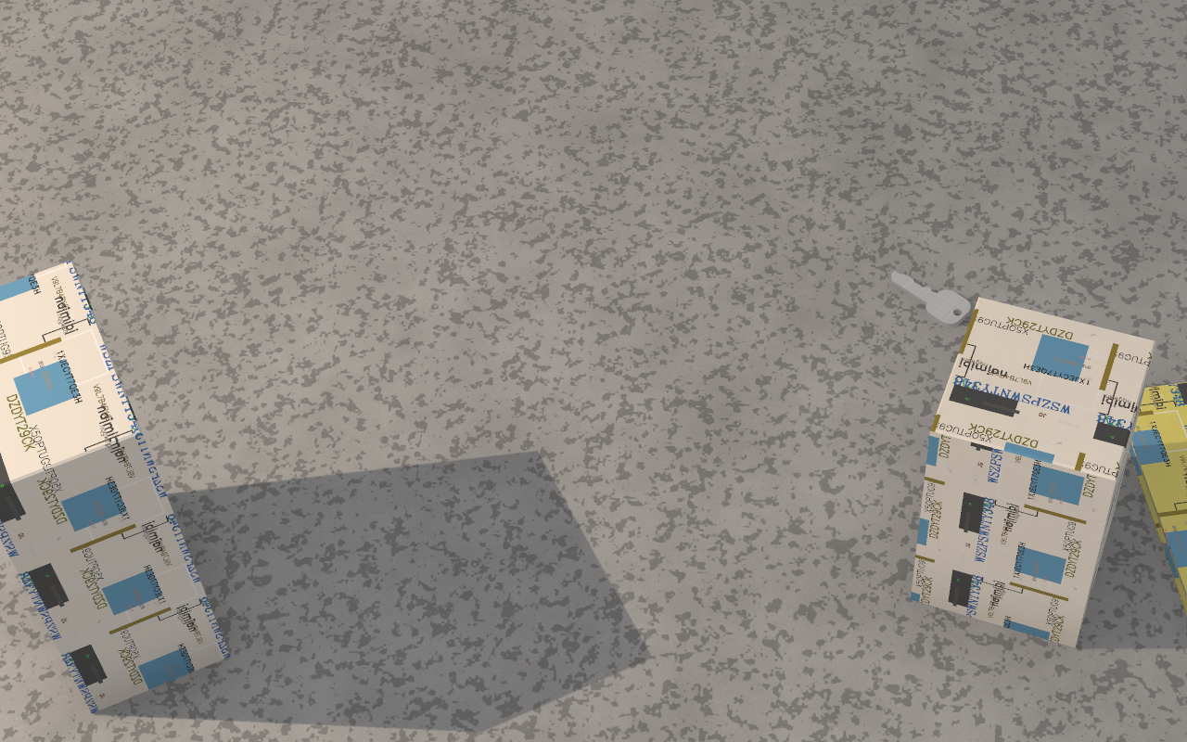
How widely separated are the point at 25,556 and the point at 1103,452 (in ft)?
1.341

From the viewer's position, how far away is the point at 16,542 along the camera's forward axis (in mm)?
755

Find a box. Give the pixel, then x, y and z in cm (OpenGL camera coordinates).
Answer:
(1027, 468), at (16.5, -3.7, -76.5)

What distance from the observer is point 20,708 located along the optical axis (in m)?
0.859

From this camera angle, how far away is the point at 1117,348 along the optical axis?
78.8 cm

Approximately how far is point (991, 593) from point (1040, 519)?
6.2 cm

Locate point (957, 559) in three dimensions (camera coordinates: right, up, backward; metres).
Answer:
(0.150, -0.078, -0.829)

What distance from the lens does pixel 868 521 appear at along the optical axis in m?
0.892

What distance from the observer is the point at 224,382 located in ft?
3.162

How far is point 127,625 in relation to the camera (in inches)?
32.33

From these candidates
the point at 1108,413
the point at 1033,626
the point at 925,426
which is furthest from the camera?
the point at 925,426

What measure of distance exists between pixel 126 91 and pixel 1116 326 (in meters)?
0.537

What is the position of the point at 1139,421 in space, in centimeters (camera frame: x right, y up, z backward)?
(24.5, -2.3, -90.5)

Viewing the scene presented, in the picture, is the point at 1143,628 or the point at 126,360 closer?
the point at 1143,628

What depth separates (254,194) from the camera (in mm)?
1040

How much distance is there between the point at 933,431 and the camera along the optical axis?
2.525ft

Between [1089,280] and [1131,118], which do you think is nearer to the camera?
[1089,280]

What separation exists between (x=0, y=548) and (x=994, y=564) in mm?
441
